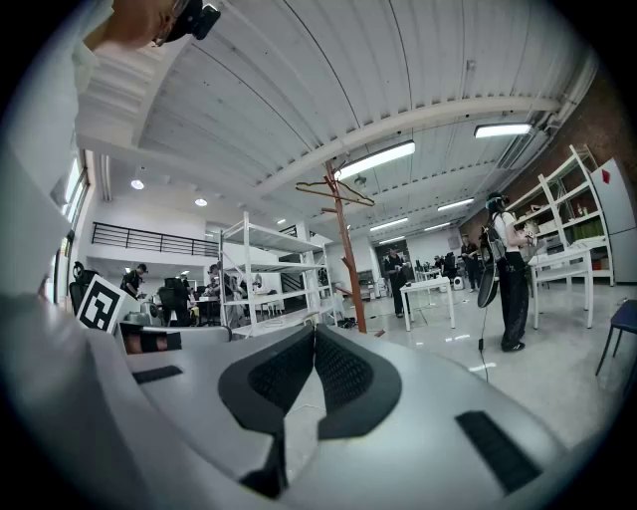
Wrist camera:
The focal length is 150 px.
Please compute the straight-line distance between the spot at pixel (246, 239) and the spot at pixel (224, 175). [feet] Digits only. -> 4.5
Which lies at the greater depth: the spot at pixel (361, 159) or the spot at pixel (424, 202)? -> spot at pixel (424, 202)
how far away is the spot at pixel (216, 165) from the camera in this shot
[feet] Digits only. -> 5.9
How far into the scene is the spot at pixel (379, 174), counting from the camera (feet)? Digits only. -> 8.8
What margin of depth does the spot at pixel (224, 175) have over the spot at pixel (246, 239) (feet)? Digits only. -> 1.6
